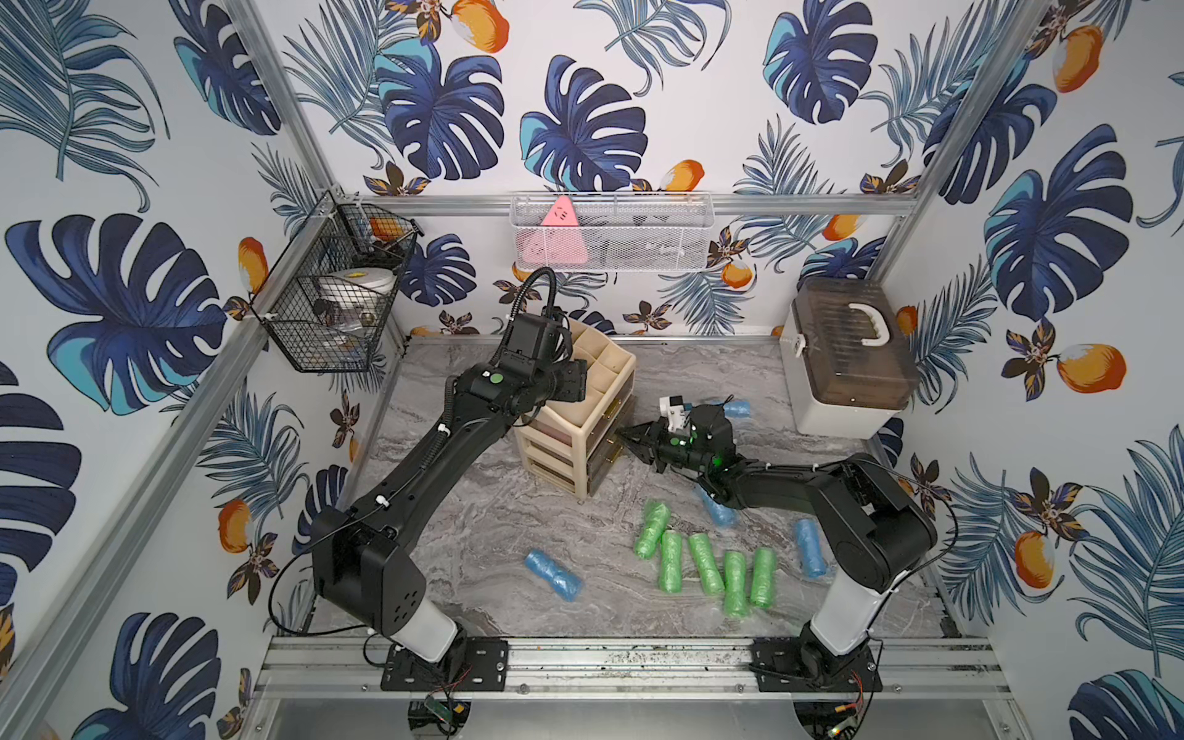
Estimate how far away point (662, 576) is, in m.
0.837
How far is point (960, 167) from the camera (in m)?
0.865
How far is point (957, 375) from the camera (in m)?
0.859
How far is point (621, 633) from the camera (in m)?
0.798
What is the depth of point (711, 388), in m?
1.147
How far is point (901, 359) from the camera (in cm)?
96.4
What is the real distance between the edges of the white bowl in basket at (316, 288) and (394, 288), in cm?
12.9
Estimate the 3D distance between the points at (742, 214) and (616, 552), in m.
0.758
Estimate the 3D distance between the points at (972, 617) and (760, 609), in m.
0.383
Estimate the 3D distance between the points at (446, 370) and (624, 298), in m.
0.498
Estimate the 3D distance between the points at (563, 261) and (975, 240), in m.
0.739
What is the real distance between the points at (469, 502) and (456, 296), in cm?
54.1
